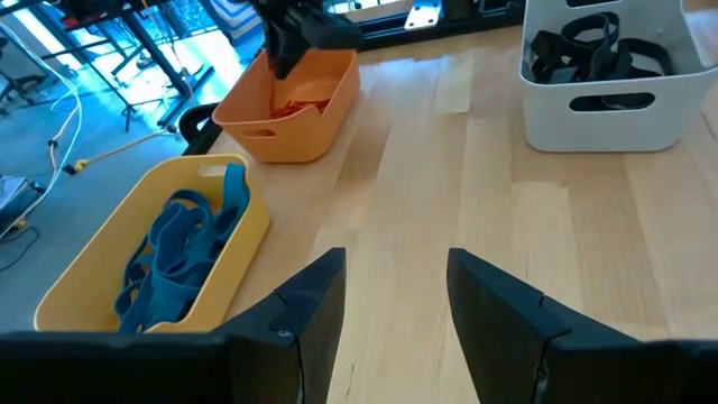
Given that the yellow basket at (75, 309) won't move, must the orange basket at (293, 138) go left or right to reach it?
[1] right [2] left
[2] left

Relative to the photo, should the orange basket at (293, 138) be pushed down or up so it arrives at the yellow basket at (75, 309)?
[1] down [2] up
[1] down

